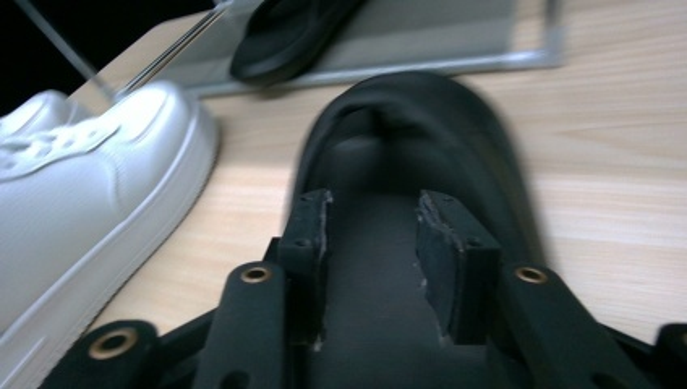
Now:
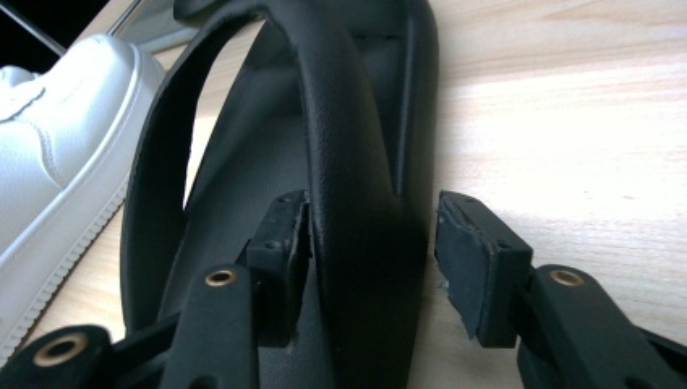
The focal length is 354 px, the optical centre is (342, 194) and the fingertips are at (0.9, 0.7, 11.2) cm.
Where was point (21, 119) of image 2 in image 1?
[98, 153]
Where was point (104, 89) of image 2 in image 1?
[169, 133]
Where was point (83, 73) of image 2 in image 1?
[153, 117]
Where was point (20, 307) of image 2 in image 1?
[67, 325]
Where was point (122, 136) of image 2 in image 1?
[178, 176]
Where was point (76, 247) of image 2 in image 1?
[123, 274]
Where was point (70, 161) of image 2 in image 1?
[134, 194]
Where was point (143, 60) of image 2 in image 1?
[201, 111]
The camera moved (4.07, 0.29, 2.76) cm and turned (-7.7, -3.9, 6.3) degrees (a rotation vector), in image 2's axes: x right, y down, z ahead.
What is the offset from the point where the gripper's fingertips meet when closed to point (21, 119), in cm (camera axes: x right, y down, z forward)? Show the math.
Same point in image 1: (98, 153)
Lens distortion: small
Without the rotation = (98, 153) rotated by (7.7, 3.9, -6.3) degrees = (122, 132)
Disparity in x = 122 - 21 = 101 px
Pixels from centre = 122 - 342 = -220 px
Depth = (focal length * move right - pixels from centre * move ahead) / disparity = (354 * 4.07 - (-220) * 2.76) / 101 = (1440.78 - (-607.2)) / 101 = 2047.98 / 101 = 20.3 cm
Right of the camera ≈ -18.6 cm
Down from the camera ≈ -4.3 cm
From the fingertips = (right, down, depth) - fingertips = (-18.6, -4.3, 20.3) - (0.9, 0.7, 11.2) = (-19.5, -5.0, 9.1) cm
Between the fingers? no
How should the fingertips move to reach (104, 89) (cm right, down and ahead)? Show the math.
Same point in image 1: (169, 133)
Lens distortion: small
Without the rotation = (169, 133) rotated by (7.7, 3.9, -6.3) degrees = (185, 104)
Disparity in x = 185 - 104 = 81 px
Pixels from centre = 185 - 342 = -157 px
Depth = (focal length * move right - pixels from centre * move ahead) / disparity = (354 * 4.07 - (-157) * 2.76) / 81 = (1440.78 - (-433.32)) / 81 = 1874.1 / 81 = 23.1 cm
Right of the camera ≈ -15.8 cm
Down from the camera ≈ -6.9 cm
From the fingertips = (right, down, depth) - fingertips = (-15.8, -6.9, 23.1) - (0.9, 0.7, 11.2) = (-16.7, -7.6, 11.9) cm
Between the fingers? no
